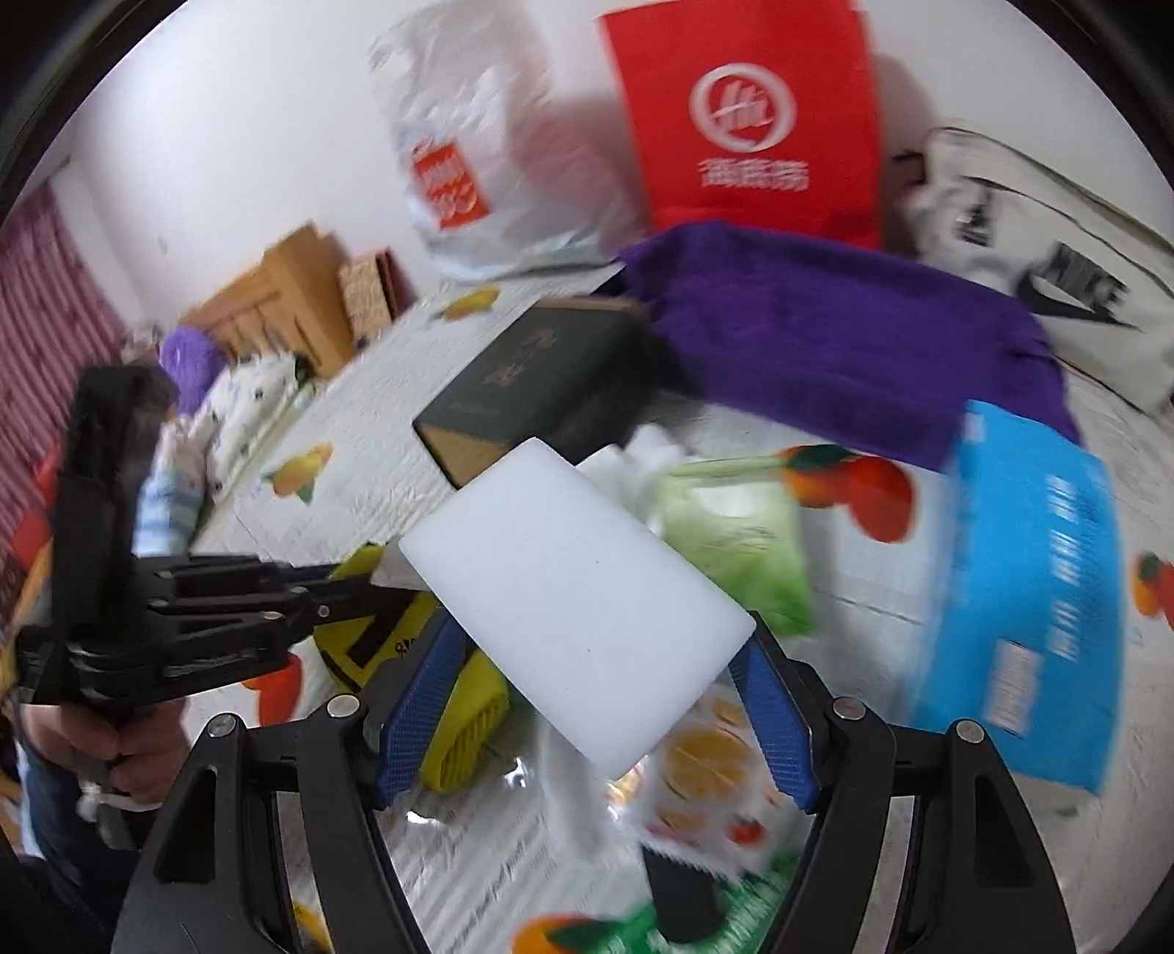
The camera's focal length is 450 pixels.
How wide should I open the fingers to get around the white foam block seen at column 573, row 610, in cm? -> 5.0 cm
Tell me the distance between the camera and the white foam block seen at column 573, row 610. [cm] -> About 10.2 cm from the camera.
